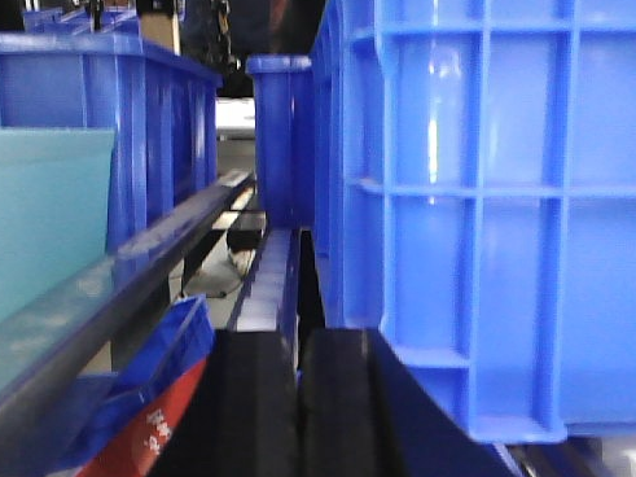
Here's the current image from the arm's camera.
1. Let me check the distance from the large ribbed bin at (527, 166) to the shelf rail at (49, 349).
0.215 m
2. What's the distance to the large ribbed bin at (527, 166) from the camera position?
Estimated at 0.228 m.
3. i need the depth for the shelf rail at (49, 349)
Around 0.285 m.
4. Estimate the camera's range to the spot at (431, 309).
It's about 0.241 m away.
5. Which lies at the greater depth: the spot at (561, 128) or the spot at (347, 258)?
The spot at (347, 258) is deeper.
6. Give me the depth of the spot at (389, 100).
Estimated at 0.221 m.
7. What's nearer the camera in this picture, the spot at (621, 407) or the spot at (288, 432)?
The spot at (288, 432), it seems.
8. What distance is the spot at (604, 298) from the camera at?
Depth: 0.241 m.
